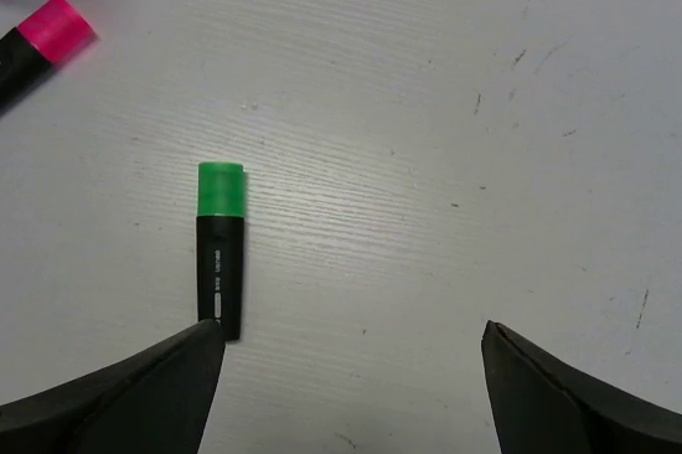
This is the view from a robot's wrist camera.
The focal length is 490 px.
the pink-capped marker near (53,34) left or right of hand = left
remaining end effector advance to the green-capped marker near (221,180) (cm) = 14
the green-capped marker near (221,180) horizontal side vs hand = left
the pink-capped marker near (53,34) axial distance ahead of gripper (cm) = 20
